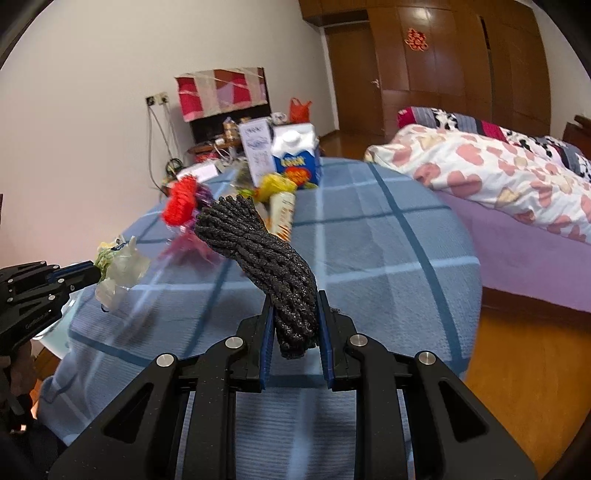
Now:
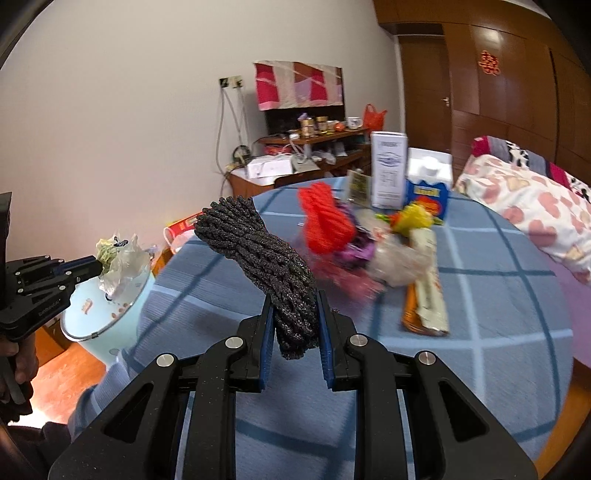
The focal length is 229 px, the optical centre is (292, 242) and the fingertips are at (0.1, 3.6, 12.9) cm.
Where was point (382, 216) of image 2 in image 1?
[249, 191]
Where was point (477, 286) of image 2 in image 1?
[334, 231]
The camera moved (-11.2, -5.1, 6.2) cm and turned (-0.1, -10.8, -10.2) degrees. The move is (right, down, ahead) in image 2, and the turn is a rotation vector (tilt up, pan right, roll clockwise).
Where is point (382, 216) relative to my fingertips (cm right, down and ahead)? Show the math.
Match in image 1: (249, 191)
Lens distortion: too large to triangulate
Depth ≈ 30.3 cm
Right of the camera ≈ 12.7 cm
Down from the camera ≈ -3.6 cm
From the fingertips = (right, down, depth) − fingertips = (12.7, -3.6, 30.3) − (0.1, 3.6, 12.9) = (12.6, -7.2, 17.4) cm
Between the fingers? no
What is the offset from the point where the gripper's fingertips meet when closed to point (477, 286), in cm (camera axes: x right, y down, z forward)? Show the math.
Match in image 1: (334, 231)
Lens distortion: too large to triangulate
Depth ≈ 19.7 cm
Right of the camera ≈ 21.4 cm
Down from the camera ≈ 5.1 cm
From the fingertips = (right, down, depth) − fingertips = (21.4, 5.1, 19.7) − (0.1, 3.6, 12.9) = (21.3, 1.5, 6.8) cm
Between the fingers? no
